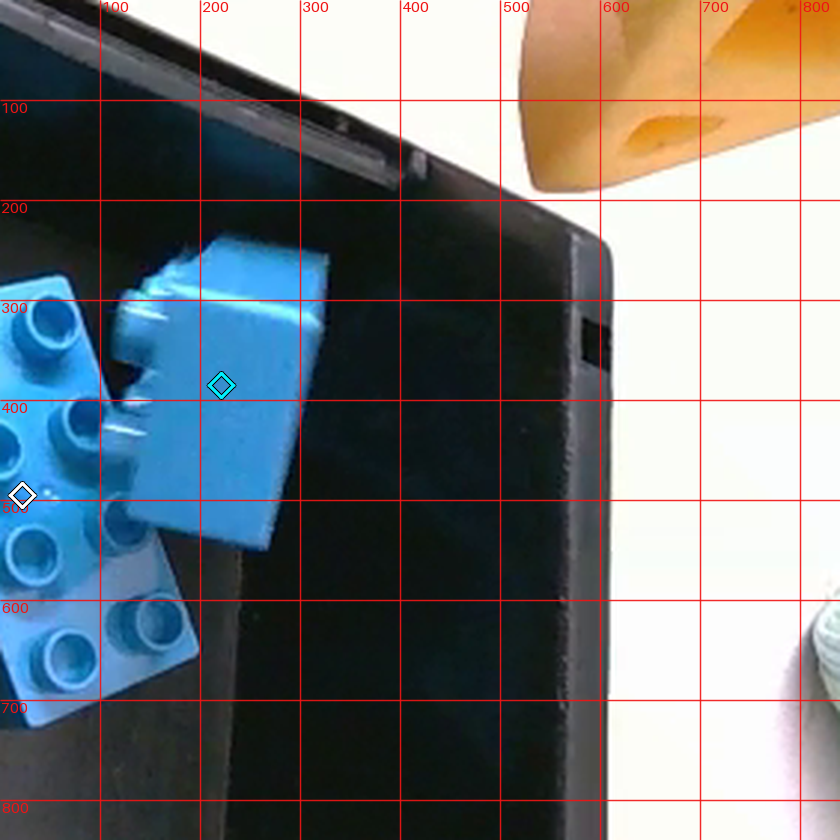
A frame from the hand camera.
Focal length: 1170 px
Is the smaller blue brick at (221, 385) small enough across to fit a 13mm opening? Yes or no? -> no
